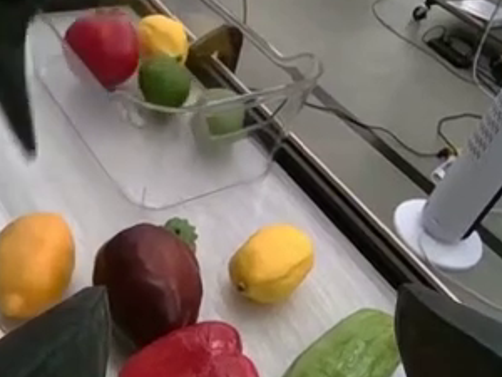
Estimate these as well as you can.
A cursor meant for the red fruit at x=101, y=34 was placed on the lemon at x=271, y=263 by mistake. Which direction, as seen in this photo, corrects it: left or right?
left
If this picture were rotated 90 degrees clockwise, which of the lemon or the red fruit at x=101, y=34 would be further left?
the lemon
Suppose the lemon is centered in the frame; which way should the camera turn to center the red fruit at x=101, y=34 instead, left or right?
left
